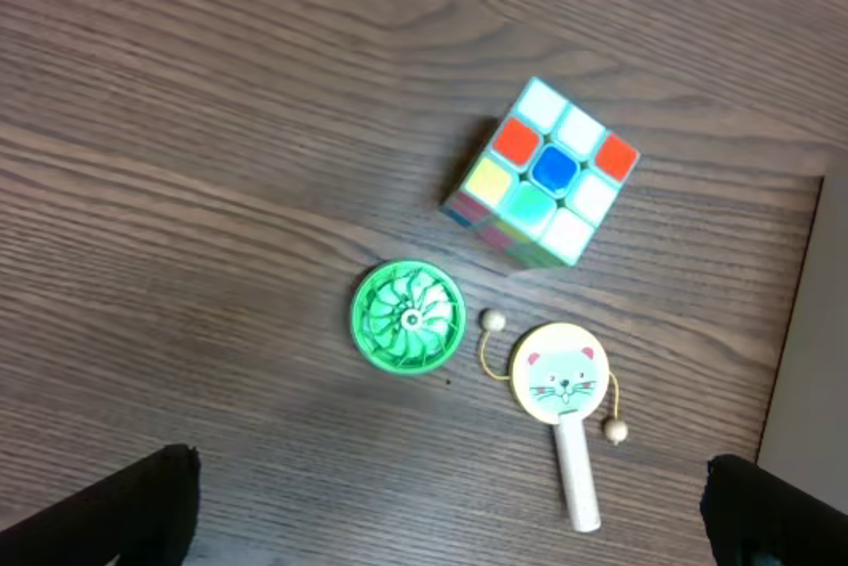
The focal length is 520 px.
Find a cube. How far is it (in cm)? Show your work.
Pixel: (533, 200)
Opposite edges: (488, 144), (601, 223)
Size in the image = √((601 - 488)² + (223 - 144)²) = 138 px
Real size ≈ 5.5 cm
Distance from the camera = focal length × real size / size in the image = 520 × 5.5 / 138 = 20.7 cm
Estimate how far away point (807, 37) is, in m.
0.290
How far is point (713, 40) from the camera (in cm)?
28.0
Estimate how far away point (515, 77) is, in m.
0.262
